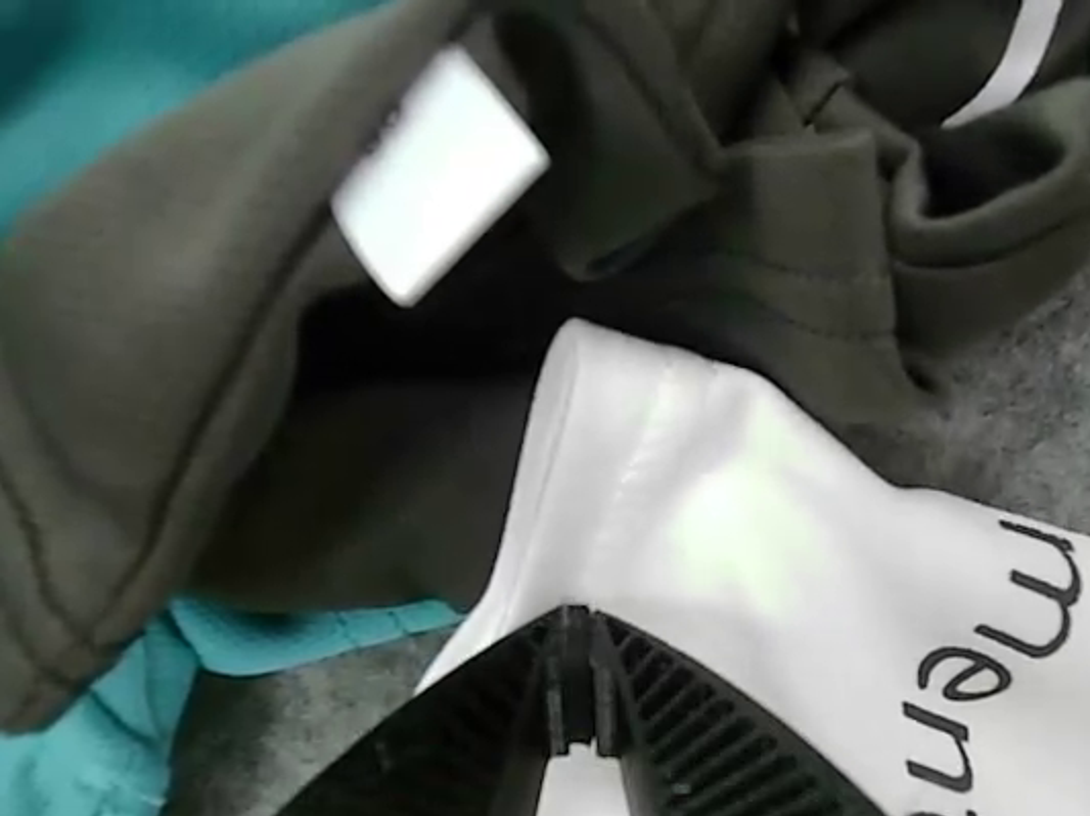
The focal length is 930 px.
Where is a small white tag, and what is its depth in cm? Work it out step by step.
Pixel: (452, 162)
Edge pixels: (354, 251), (504, 101)
Apparent size = √((504 − 354)² + (251 − 101)²) = 212 px
Actual size ≈ 1.6 cm
Distance = focal length × actual size / apparent size = 930 × 1.6 / 212 = 7.0 cm
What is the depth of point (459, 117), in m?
0.069
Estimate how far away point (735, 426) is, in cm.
12.3
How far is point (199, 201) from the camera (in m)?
0.071
